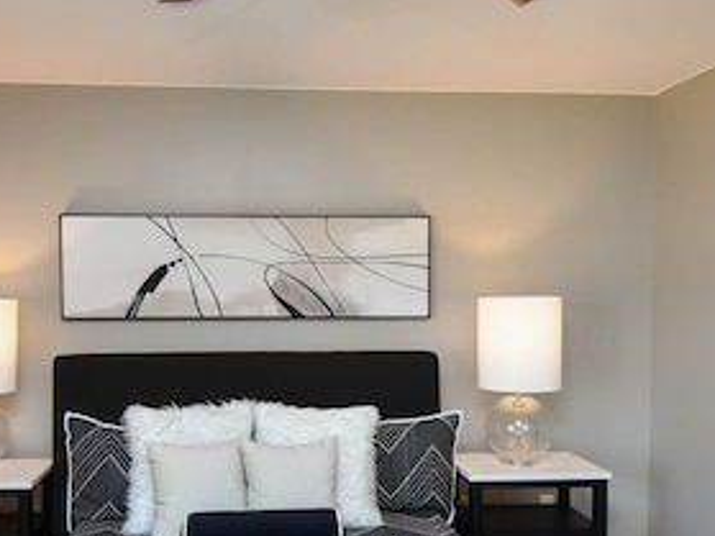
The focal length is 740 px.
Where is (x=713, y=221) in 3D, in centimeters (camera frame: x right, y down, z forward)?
(153, -18, 340)

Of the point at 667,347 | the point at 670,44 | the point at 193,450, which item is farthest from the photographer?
the point at 667,347

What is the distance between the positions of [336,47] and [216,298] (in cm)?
123

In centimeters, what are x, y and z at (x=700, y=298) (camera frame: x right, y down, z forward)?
(152, 15, 347)

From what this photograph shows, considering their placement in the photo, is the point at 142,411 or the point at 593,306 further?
the point at 593,306

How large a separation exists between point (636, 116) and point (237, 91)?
6.42ft

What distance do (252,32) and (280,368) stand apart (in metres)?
1.45

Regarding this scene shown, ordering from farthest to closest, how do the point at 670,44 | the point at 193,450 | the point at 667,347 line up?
the point at 667,347 → the point at 670,44 → the point at 193,450

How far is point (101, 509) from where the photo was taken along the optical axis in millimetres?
2879

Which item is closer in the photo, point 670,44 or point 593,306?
point 670,44

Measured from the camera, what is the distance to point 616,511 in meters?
3.76

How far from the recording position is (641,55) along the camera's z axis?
325 cm

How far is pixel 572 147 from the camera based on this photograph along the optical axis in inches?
149

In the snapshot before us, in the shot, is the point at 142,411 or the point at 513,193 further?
the point at 513,193

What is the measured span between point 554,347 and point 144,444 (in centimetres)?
177

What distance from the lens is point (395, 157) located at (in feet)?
11.9

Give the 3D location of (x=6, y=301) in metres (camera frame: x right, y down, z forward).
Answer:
(-1.50, 0.15, 3.01)

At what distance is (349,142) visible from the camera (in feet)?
11.8

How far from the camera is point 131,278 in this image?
333cm

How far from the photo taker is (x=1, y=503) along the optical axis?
3258 mm

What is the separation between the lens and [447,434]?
3.24 metres

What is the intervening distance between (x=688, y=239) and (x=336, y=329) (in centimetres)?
166

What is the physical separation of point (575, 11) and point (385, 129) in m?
1.09
